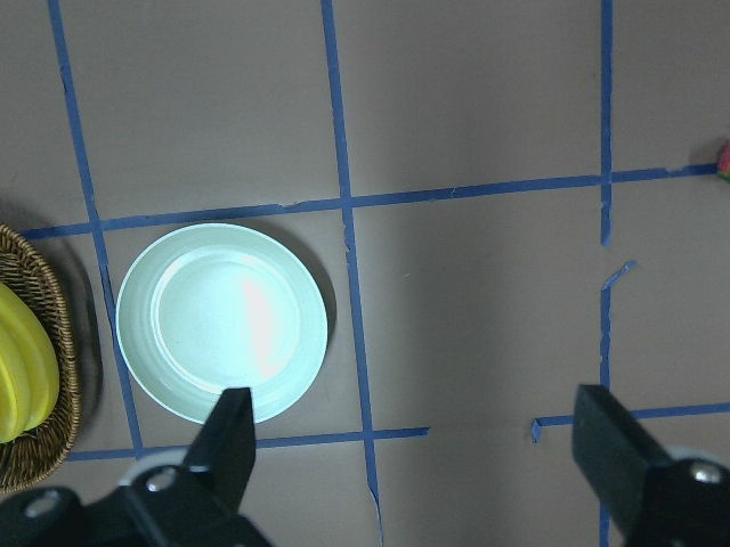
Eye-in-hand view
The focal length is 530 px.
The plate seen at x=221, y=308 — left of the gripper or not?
yes
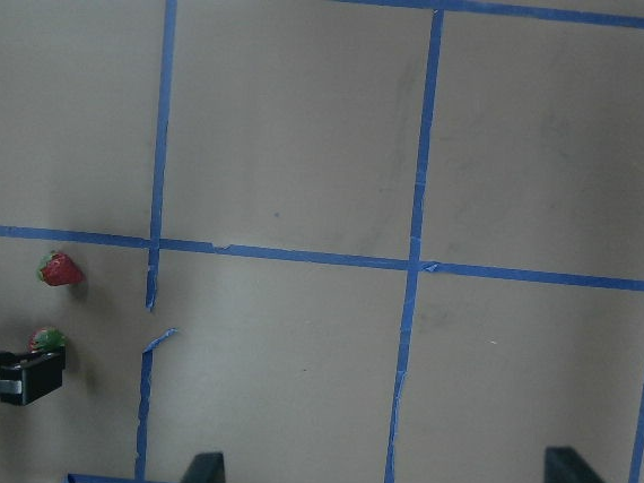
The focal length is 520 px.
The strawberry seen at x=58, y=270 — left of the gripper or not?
yes
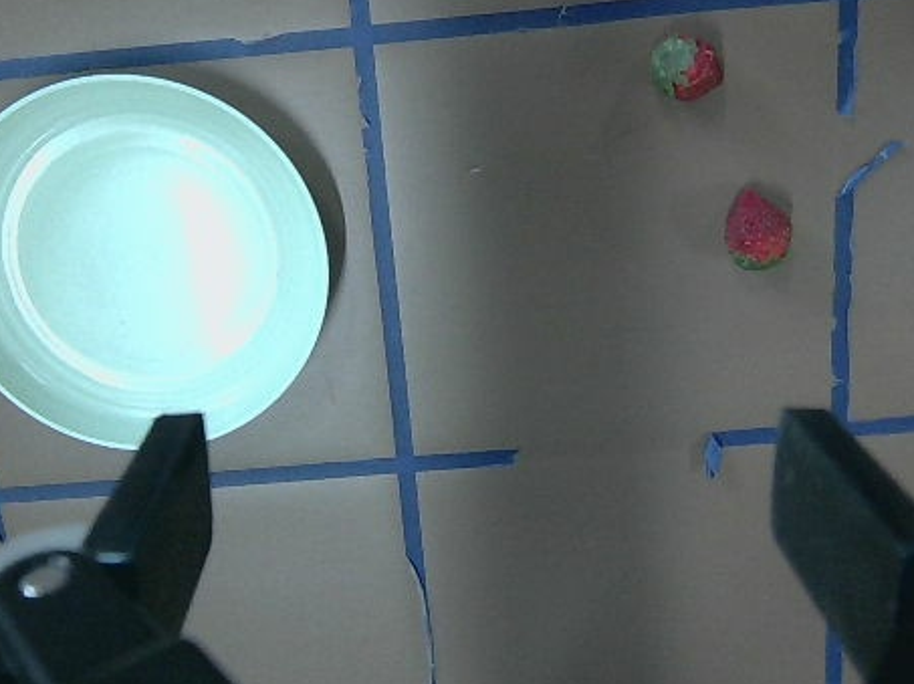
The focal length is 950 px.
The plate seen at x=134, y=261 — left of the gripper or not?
yes
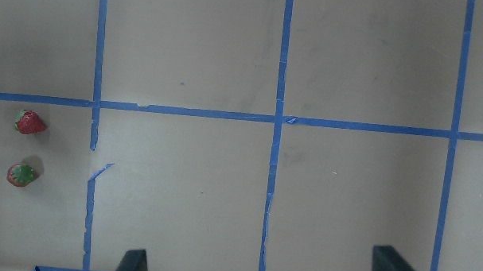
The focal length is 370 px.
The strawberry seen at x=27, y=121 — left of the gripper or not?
yes
